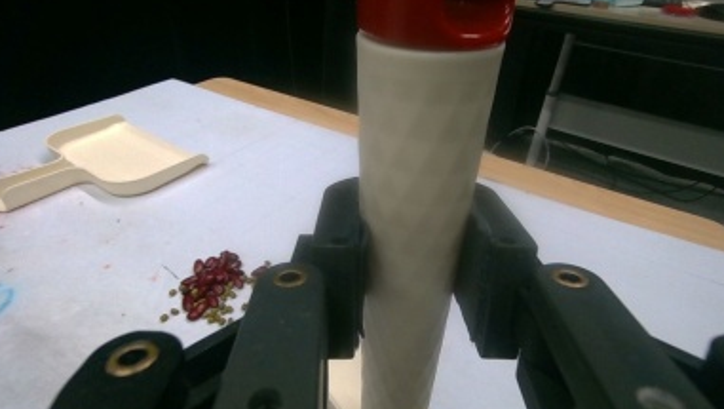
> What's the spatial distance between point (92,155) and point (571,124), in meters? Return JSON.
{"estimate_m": 1.548}
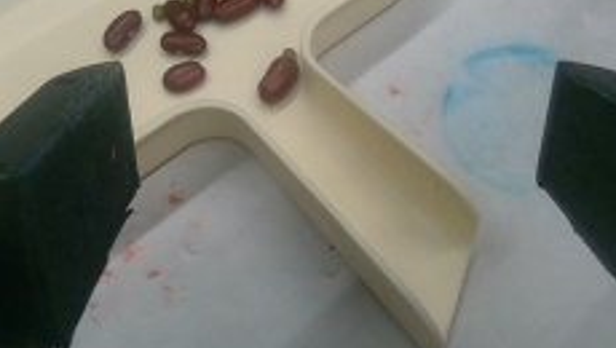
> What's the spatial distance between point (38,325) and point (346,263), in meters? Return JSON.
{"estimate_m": 0.081}
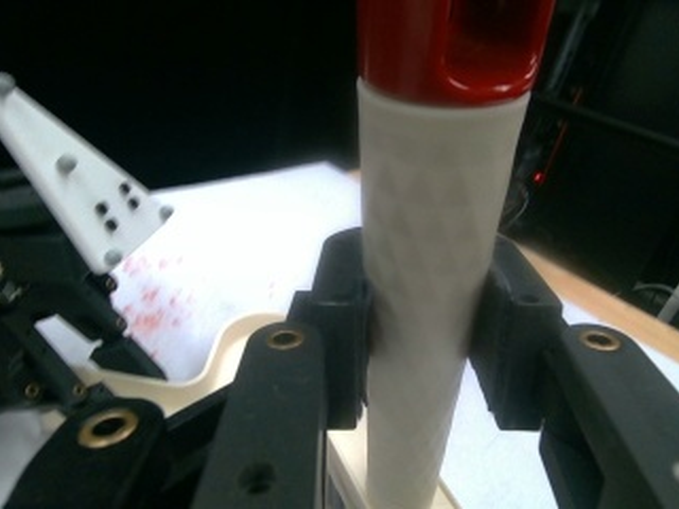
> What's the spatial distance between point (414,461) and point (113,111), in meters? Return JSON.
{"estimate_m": 1.172}
